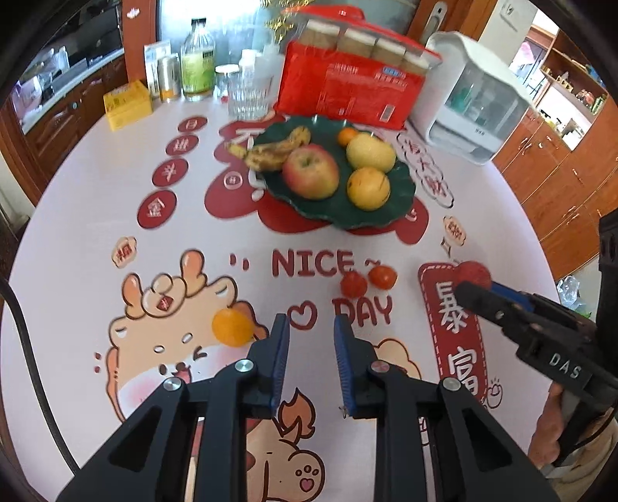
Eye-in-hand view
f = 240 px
Input: Compare the depth of the spotted banana and the small orange. Which is farther? Reply in plain English.
Output: Looks like the spotted banana.
Input: If I'm looking through this camera, how far away is the pale pear? Reply in plain English.
Output: Maybe 28.8 cm.
Input: What's the minimum gripper opening that fits around the reddish apple? Reply in plain English.
Output: About 6.7 cm across.
Input: For my lab report, what is the width of the yellow-orange fruit? Reply in plain English.
Output: Roughly 5.3 cm.
